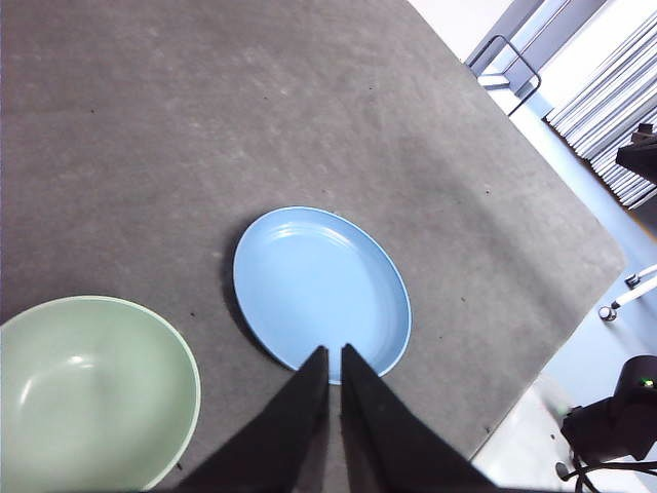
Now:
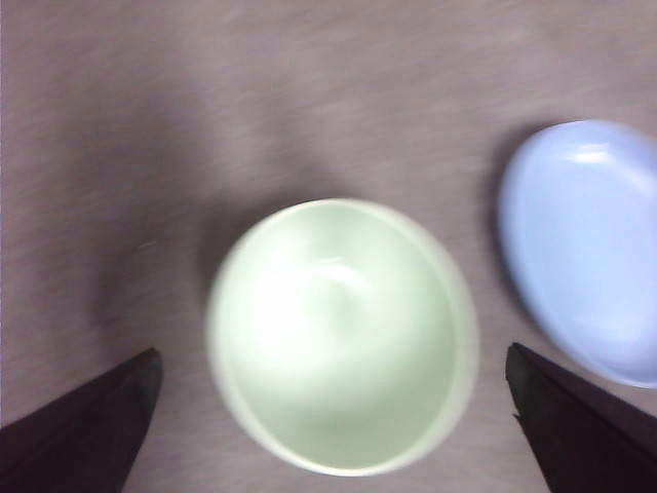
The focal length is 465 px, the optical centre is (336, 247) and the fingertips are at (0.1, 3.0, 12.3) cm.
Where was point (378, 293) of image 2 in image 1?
[124, 370]
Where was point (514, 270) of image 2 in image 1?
[251, 328]
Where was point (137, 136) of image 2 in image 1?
out of view
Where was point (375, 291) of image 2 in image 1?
[121, 369]
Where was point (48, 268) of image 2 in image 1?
out of view
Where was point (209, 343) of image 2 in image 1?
out of view
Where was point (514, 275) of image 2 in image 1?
[252, 332]
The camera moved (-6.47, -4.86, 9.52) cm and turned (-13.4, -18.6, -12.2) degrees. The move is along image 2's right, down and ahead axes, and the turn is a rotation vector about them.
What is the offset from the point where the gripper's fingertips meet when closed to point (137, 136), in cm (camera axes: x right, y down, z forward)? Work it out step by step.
In image 1: out of view, so can't triangulate
Estimated depth ~ 28.8 cm
Right of the camera = (x - centre x) * depth / focal length = (137 - 336) * 28.8 / 465 = -12.3 cm
Down from the camera = (y - centre y) * depth / focal length = (136 - 247) * 28.8 / 465 = -6.9 cm
From the fingertips = (right, down, depth) - fingertips = (-12.3, -6.9, 28.8) - (0.1, 3.0, 12.3) = (-12.4, -9.9, 16.5) cm
Would closing now pinch that exact spot? no
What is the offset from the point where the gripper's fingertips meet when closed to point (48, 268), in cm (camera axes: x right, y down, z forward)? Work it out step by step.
In image 1: out of view, so can't triangulate
Estimated depth ~ 25.5 cm
Right of the camera ~ -15.6 cm
Down from the camera ~ 1.2 cm
From the fingertips = (right, down, depth) - fingertips = (-15.6, 1.2, 25.5) - (0.1, 3.0, 12.3) = (-15.7, -1.8, 13.2) cm
Would closing now pinch that exact spot? no
